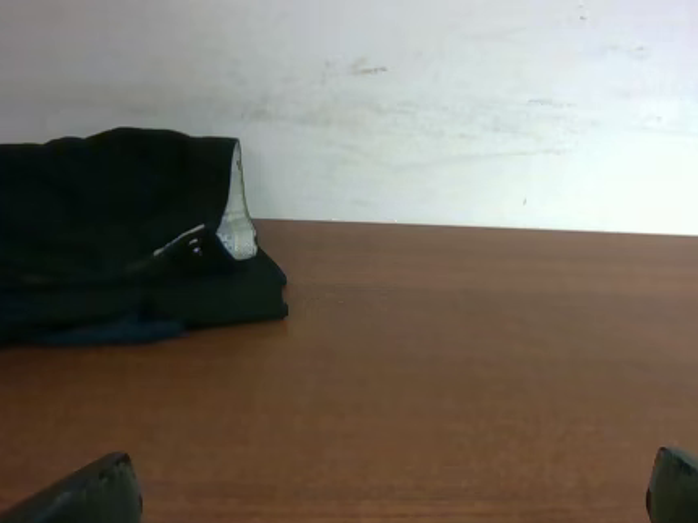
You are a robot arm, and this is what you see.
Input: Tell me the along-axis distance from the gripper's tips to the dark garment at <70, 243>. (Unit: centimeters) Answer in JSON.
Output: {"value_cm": 31.3}
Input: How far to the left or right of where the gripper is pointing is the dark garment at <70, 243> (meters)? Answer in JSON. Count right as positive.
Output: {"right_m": -0.258}
